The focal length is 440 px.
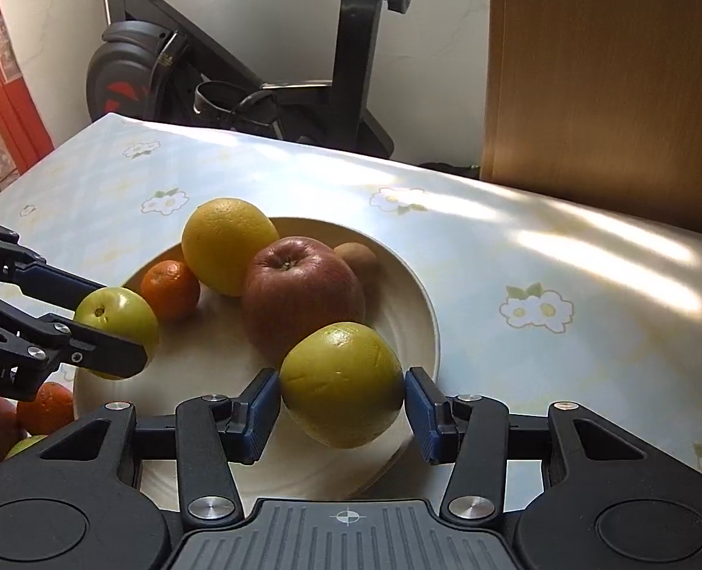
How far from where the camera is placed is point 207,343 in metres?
0.246

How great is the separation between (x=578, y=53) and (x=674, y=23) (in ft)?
0.269

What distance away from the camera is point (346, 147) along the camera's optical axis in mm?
797

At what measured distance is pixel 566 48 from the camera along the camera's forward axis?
0.261 meters

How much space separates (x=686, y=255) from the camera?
26.2 centimetres

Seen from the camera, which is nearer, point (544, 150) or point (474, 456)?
point (474, 456)

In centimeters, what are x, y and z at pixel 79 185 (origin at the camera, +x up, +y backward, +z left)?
(10.8, -41.0, 29.6)

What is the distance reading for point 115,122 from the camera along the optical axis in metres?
0.527

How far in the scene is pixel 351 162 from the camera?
1.234 feet

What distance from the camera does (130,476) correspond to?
2.72 inches

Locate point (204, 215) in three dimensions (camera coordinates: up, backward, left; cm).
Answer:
(3.9, -24.1, 8.3)

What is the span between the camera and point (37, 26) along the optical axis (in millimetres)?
824

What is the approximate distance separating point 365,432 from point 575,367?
143 mm

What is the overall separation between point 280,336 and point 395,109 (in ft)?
3.119

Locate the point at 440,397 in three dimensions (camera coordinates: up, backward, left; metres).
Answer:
(-0.029, -0.110, -0.023)

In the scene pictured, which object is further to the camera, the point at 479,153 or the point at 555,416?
the point at 479,153

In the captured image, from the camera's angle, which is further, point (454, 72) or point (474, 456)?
point (454, 72)

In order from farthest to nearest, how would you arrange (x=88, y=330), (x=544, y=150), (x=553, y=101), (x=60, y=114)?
(x=60, y=114)
(x=544, y=150)
(x=553, y=101)
(x=88, y=330)

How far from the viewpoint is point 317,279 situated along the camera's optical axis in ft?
0.642

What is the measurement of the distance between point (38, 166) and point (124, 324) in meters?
0.452

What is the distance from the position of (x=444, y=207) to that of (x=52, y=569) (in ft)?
1.040

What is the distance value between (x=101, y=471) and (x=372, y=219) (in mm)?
273

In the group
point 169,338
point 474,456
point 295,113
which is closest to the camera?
point 474,456
